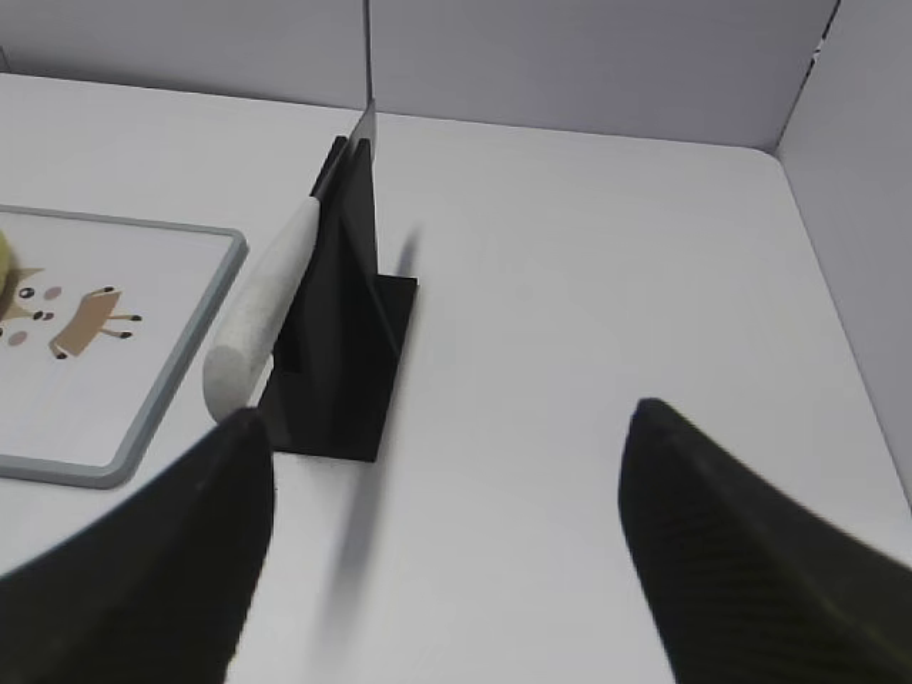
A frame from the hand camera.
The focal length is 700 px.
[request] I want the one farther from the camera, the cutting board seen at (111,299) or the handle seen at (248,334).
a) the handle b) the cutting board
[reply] b
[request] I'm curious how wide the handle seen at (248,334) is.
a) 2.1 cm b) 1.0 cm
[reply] a
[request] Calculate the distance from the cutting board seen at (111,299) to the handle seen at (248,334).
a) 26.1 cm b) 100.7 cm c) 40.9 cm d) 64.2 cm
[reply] a
